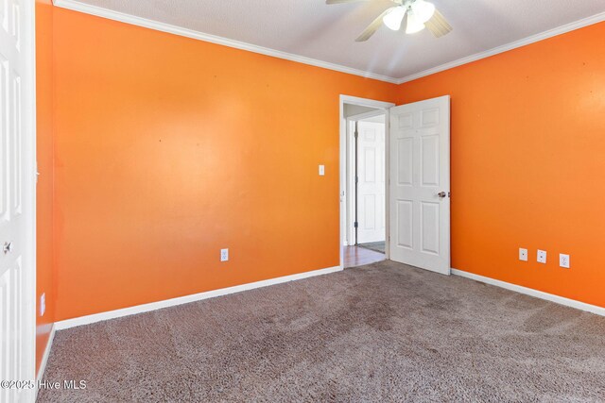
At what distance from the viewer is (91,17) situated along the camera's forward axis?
8.34ft

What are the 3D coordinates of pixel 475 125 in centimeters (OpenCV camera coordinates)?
(185, -82, 356)

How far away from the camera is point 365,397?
1.69 meters

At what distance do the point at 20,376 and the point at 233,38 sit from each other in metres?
2.87

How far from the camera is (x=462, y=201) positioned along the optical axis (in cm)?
371

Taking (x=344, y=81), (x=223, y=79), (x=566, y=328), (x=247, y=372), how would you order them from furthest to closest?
(x=344, y=81) > (x=223, y=79) > (x=566, y=328) > (x=247, y=372)

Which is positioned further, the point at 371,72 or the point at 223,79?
the point at 371,72

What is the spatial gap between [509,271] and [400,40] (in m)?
2.50

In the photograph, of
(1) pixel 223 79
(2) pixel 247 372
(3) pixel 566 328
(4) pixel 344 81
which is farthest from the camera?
(4) pixel 344 81

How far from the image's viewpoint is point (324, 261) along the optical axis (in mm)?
3855

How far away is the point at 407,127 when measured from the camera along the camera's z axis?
4.11 metres

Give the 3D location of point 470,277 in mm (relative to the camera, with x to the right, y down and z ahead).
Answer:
(1839, 839, 3635)

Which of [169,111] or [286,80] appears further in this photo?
[286,80]

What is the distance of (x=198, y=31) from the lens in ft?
9.67

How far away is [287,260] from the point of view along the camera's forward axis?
3586 mm

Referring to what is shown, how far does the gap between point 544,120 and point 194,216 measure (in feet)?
10.8

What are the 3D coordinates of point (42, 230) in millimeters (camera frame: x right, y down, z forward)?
(-1589, 179, 2023)

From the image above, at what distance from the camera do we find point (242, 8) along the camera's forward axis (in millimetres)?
2551

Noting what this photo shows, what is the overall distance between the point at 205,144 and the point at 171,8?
1095 millimetres

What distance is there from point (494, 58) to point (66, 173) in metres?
4.01

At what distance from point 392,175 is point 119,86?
3.19 meters

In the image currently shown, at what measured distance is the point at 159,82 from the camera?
2.82 metres
